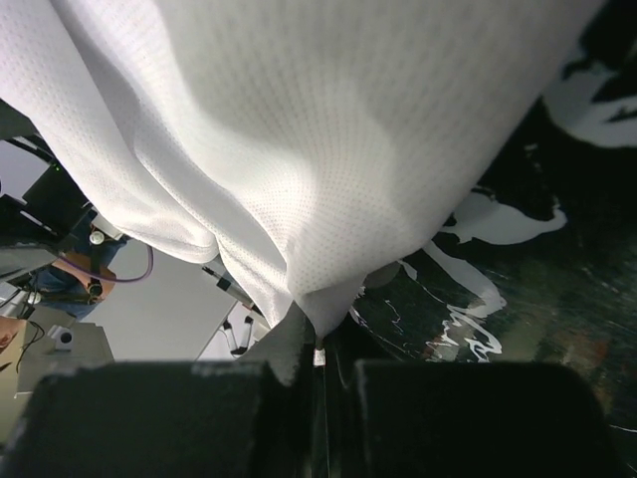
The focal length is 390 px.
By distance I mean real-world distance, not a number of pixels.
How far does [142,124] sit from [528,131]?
93 millimetres

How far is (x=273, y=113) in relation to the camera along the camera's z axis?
63mm

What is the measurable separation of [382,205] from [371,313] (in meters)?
0.133

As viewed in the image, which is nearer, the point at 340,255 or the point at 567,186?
the point at 567,186

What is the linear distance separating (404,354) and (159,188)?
7.44 inches

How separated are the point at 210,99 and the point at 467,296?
7.1 cm

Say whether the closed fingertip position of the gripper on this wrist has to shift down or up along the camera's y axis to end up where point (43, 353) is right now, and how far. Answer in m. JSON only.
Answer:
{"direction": "down", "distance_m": 0.232}

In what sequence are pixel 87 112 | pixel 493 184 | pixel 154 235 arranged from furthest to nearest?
pixel 154 235 → pixel 87 112 → pixel 493 184

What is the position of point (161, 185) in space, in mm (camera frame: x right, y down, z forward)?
(-54, -19, 130)

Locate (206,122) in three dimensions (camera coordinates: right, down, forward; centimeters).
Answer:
(-2.2, -2.3, 7.5)

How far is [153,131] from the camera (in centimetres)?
10.3

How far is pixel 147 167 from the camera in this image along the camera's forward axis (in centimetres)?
11.6

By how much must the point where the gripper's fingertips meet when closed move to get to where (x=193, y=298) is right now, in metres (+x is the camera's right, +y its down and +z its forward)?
(-0.777, 0.312, 2.203)

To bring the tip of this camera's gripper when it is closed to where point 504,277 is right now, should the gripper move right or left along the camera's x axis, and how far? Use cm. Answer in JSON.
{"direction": "right", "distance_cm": 3.6}

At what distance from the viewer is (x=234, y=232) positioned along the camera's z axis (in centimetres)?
13.5

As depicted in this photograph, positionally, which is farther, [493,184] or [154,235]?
[154,235]

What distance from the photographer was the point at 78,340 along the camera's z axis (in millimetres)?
991

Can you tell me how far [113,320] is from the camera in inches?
87.16

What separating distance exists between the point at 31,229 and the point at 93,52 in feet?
1.489

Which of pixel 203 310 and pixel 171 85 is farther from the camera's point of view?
pixel 203 310

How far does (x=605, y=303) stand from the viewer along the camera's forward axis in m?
0.061

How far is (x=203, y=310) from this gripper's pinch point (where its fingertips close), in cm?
235.2

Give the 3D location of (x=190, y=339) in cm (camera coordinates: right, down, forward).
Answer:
(-78.4, 56.9, 231.0)

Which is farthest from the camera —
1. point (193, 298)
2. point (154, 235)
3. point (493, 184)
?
point (193, 298)

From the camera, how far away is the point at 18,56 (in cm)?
8.0

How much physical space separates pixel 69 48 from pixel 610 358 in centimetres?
12.7

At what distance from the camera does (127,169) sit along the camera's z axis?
0.393ft
